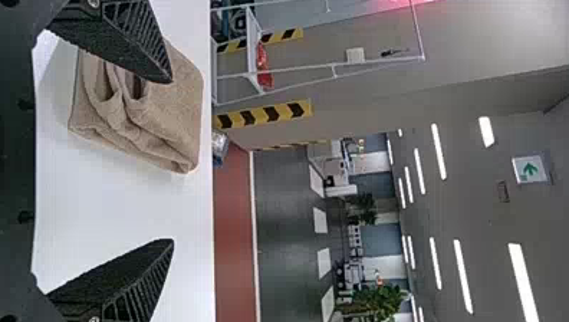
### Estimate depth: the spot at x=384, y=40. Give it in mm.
about 2225 millimetres

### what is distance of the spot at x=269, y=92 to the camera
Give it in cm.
about 228.3 centimetres

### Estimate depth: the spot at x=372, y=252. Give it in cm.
about 1068.5 centimetres

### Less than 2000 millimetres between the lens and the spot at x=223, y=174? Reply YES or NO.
NO

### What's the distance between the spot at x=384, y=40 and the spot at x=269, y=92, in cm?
about 91.4 centimetres

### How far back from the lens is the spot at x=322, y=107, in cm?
about 224.5 centimetres

